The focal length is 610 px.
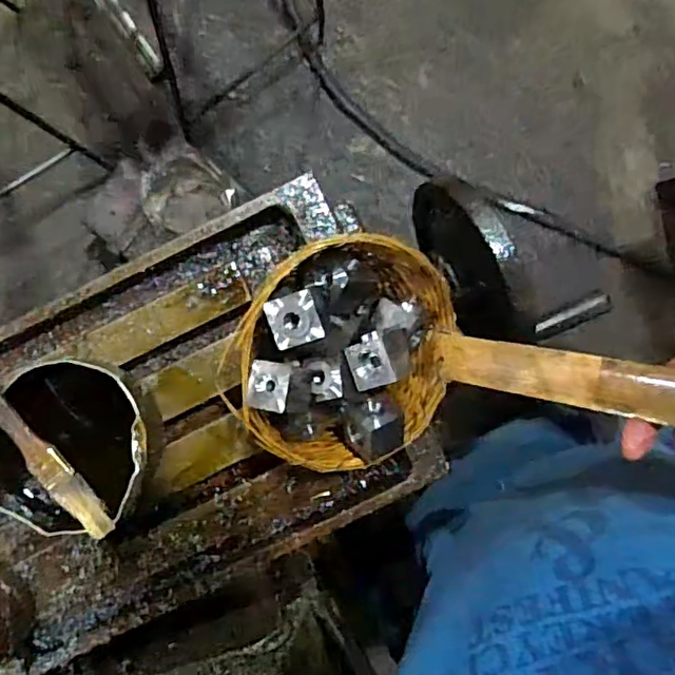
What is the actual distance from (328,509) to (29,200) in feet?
3.551

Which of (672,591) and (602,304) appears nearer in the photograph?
(672,591)

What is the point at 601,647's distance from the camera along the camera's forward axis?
0.919 ft

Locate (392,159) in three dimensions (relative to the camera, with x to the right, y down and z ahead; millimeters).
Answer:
(105, -362, 1326)

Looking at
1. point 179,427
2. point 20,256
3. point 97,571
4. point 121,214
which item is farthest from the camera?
point 20,256

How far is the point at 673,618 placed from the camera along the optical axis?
271mm

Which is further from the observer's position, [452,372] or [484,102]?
[484,102]

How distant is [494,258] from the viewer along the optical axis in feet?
1.496

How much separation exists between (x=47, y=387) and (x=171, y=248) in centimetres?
13.9

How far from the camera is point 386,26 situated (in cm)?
129.4

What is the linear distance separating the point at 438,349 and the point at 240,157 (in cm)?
103.4

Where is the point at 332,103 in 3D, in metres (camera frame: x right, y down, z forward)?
(-0.020, -0.470, 1.296)

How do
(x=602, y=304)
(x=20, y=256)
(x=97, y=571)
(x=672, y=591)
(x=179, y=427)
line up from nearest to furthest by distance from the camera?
(x=672, y=591), (x=97, y=571), (x=179, y=427), (x=602, y=304), (x=20, y=256)

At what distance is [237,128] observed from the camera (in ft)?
4.242

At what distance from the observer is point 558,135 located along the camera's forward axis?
1.409 meters

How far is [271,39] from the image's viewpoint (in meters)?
1.240

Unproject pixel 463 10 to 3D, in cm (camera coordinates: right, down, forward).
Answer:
(24.1, -64.9, 132.2)

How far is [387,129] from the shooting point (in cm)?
133.4

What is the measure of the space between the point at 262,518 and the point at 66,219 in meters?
1.028

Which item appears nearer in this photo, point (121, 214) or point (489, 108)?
point (121, 214)

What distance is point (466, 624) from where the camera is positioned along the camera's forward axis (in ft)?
1.137

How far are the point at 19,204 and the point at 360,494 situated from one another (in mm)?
1097

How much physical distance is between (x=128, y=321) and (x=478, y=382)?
0.242 metres
